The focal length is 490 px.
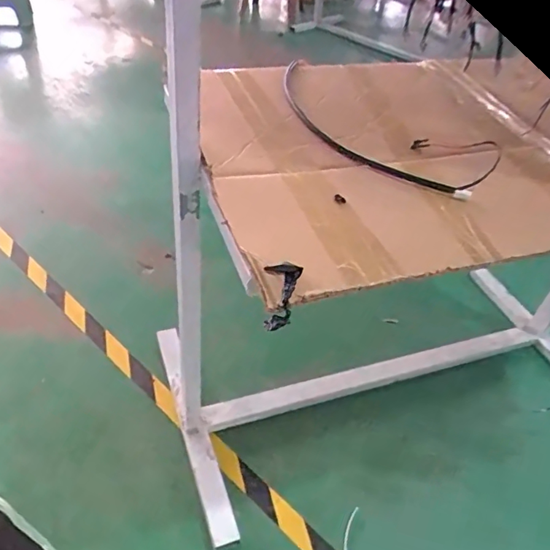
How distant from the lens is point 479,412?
100.5 cm

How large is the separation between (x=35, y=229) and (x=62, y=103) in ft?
1.85

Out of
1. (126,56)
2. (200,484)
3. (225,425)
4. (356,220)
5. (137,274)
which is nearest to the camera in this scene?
(356,220)

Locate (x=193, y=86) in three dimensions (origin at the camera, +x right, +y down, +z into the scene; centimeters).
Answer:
(-8.7, -20.2, 52.6)

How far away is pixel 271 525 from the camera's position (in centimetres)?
88.6

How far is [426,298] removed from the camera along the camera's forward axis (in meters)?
1.24

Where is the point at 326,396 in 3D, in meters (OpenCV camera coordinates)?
(0.111, 0.260, 1.052)

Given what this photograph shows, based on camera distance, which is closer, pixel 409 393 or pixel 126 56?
pixel 409 393

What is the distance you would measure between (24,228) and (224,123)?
46.82 inches

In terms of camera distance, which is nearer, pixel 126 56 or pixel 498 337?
pixel 498 337

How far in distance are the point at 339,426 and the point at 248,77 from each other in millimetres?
692

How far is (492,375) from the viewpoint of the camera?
3.598ft

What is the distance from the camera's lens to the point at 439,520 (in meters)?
0.93

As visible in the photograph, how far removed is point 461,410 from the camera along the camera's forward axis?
1.02 metres

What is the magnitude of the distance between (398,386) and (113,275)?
35.26 inches

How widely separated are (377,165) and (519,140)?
24.1 centimetres

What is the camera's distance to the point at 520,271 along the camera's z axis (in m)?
1.34

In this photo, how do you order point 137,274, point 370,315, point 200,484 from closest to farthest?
point 200,484 < point 370,315 < point 137,274

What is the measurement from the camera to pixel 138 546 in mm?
835

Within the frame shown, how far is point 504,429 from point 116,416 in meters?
0.77

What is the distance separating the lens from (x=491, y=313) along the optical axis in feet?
4.11

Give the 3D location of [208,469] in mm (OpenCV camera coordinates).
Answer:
(-123, 360, 908)

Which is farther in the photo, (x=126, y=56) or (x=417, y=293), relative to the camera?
(x=126, y=56)
